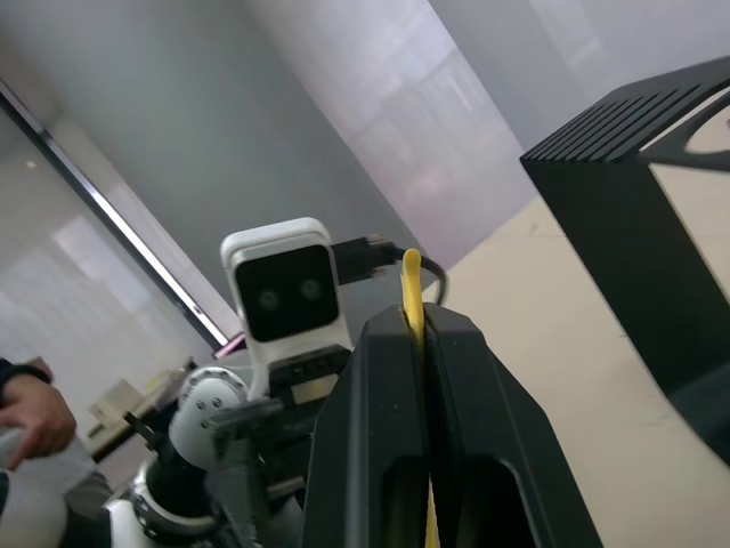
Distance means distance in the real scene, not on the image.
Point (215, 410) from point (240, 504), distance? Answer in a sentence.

Point (215, 410) and point (240, 504) sit about 11.1cm from each other.

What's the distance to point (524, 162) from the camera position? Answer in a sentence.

The distance from the camera to point (524, 162) comes out to 19.3cm.

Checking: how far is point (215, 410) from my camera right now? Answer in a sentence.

The z-distance from the camera to point (215, 410) is 25.7cm.

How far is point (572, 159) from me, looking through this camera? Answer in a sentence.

The range from the camera to point (572, 159) is 17.4cm.

